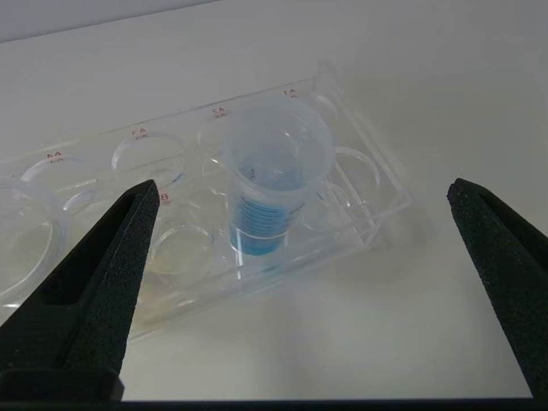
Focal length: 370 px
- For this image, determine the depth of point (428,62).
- Around 320mm.
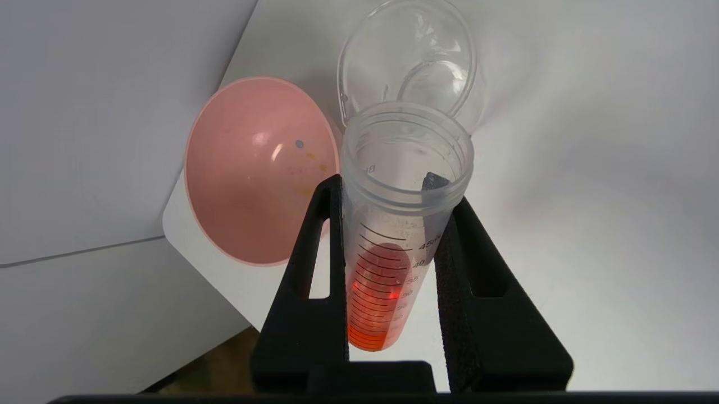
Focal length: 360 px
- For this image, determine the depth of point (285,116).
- Around 332mm.
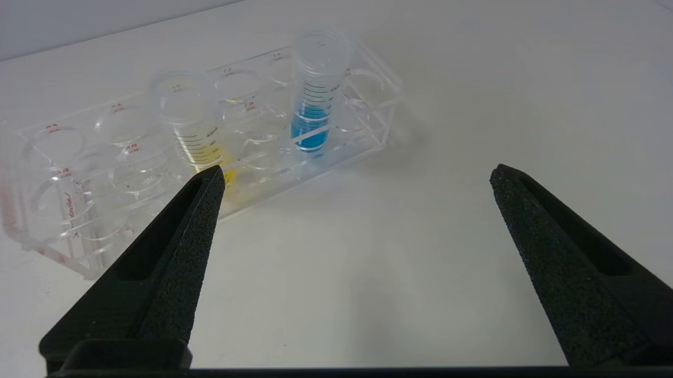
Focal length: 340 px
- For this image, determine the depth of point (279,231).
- Around 258mm.
